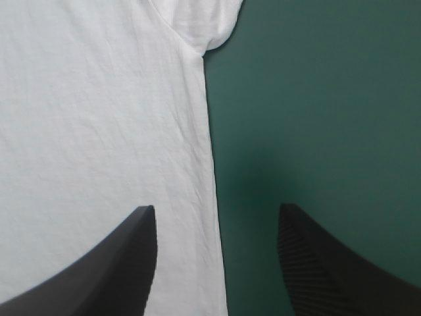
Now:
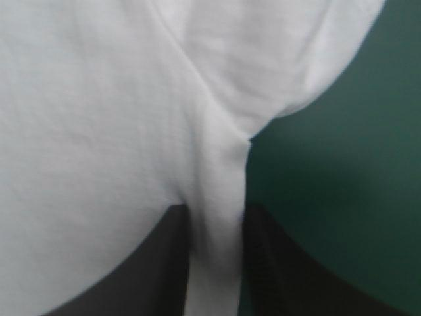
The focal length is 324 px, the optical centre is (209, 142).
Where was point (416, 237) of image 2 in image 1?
[272, 96]
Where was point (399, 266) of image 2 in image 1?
[269, 110]
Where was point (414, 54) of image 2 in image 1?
[251, 30]
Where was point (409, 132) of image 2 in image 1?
[257, 56]
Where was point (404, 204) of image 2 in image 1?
[263, 83]
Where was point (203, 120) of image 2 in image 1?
[184, 62]
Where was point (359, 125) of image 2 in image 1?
[239, 57]
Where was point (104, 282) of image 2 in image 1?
on the gripper
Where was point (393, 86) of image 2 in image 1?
[247, 42]
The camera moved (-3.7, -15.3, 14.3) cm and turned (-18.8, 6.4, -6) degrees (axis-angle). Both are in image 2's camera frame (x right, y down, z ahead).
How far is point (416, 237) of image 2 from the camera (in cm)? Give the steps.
In image 1: (272, 96)
Lens distortion: small
Without the rotation = (272, 96) rotated by (18.8, -6.4, 6) degrees = (250, -14)
Parallax in y = -14 - 237 = -251 px
Pixels from centre = -14 - 142 = -156 px
Depth = (focal length · move down - pixels from centre · move ahead) / parallax = (324 · (-15.3) - (-156) · 14.3) / (-251) = (-4957.2 - (-2230.8)) / (-251) = -2726.4 / (-251) = 10.9 cm
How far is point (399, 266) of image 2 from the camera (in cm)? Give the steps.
In image 1: (269, 110)
Lens distortion: small
Without the rotation = (269, 110) rotated by (18.8, -6.4, 6) degrees = (245, 2)
Parallax in y = 2 - 266 = -264 px
Pixels from centre = 2 - 142 = -140 px
Depth = (focal length · move down - pixels from centre · move ahead) / parallax = (324 · (-15.3) - (-140) · 14.3) / (-264) = (-4957.2 - (-2002)) / (-264) = -2955.2 / (-264) = 11.2 cm
